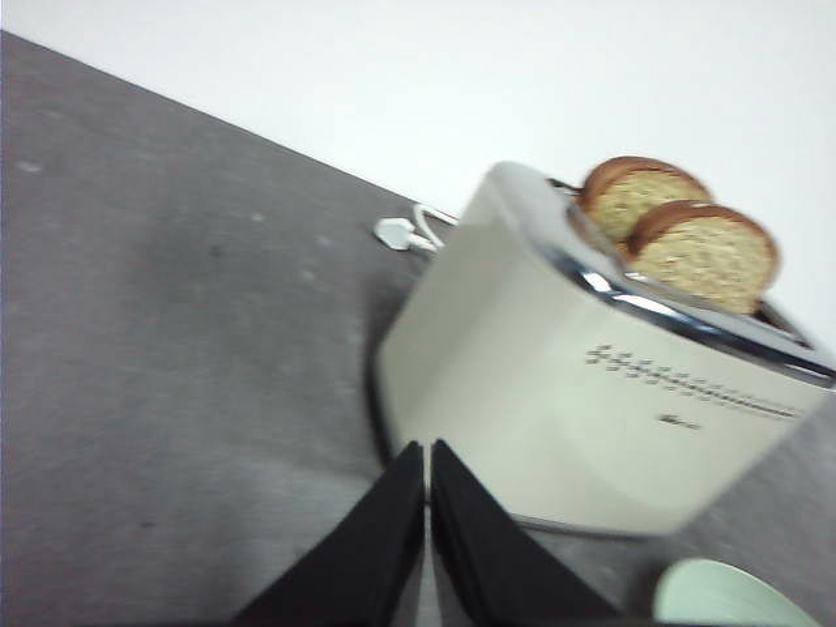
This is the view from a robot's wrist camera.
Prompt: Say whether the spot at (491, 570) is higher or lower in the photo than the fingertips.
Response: lower

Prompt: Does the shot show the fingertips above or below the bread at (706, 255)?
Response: below

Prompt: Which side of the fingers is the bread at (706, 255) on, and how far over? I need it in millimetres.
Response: right 156 millimetres

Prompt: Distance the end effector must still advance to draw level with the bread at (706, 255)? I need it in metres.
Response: approx. 0.222 metres

